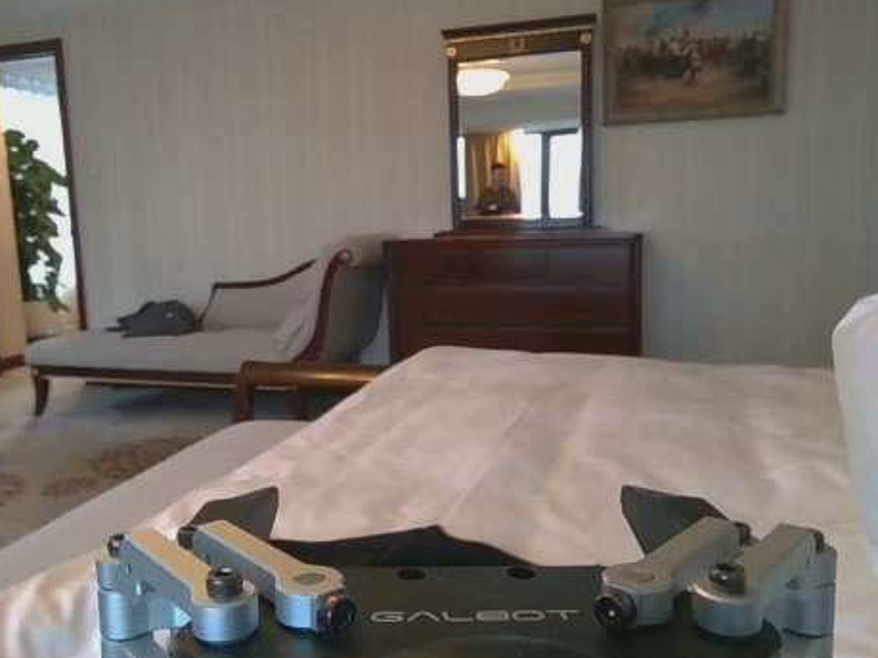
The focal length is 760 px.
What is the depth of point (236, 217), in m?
3.986
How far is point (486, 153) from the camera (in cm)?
356.2
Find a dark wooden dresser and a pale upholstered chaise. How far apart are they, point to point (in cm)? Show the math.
Dark wooden dresser: pixel (546, 289), depth ~ 317.4 cm
Pale upholstered chaise: pixel (316, 310), depth ~ 321.9 cm
Difference in the image plane ~ 97.3 cm
Depth difference = 321.9 - 317.4 = 4.5 cm
Total distance = sqrt(difference in the image plane**2 + depth difference**2) = sqrt(97.3**2 + 4.5**2) = 97.4 cm
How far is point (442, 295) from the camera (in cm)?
330.1
